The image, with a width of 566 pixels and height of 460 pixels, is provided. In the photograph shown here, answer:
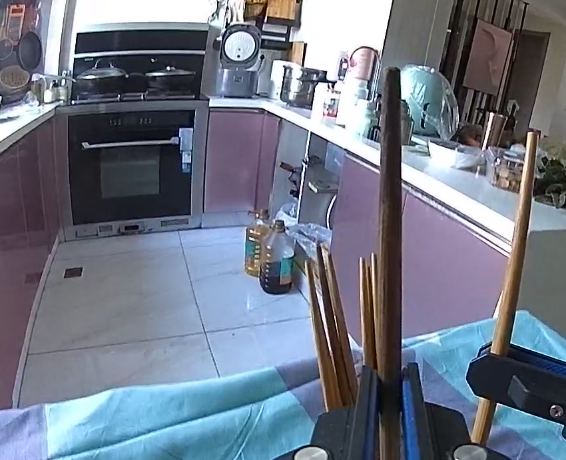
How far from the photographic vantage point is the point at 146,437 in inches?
11.59

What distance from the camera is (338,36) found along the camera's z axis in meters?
2.06

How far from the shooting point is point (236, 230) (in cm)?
247.5

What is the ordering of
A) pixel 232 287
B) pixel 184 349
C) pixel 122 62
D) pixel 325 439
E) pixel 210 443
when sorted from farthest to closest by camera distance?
pixel 122 62, pixel 232 287, pixel 184 349, pixel 210 443, pixel 325 439

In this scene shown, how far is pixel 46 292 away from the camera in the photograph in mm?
1697

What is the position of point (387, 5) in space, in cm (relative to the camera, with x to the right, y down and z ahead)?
(40.7, -102.4, 161.9)

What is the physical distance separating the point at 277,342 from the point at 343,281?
34.7 cm

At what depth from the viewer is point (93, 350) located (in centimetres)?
139.3

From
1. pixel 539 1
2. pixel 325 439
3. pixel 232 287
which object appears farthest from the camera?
pixel 539 1

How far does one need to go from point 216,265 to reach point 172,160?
0.66 meters

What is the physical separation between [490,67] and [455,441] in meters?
3.90

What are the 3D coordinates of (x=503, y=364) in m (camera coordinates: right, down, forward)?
(0.098, 0.061, 0.160)

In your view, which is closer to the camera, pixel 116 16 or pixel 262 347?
pixel 262 347

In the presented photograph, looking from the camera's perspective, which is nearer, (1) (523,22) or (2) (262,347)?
(2) (262,347)

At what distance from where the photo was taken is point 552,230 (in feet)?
2.35

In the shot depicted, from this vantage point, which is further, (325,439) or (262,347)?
(262,347)

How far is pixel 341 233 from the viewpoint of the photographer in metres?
1.51

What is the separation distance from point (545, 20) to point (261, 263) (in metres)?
3.94

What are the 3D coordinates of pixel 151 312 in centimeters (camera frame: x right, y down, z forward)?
(-56.6, 32.6, 165.2)

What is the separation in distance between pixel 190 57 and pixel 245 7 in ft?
1.57

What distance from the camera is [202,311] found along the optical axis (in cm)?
169.3

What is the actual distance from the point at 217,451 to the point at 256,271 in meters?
1.67

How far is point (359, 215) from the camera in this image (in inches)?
53.96
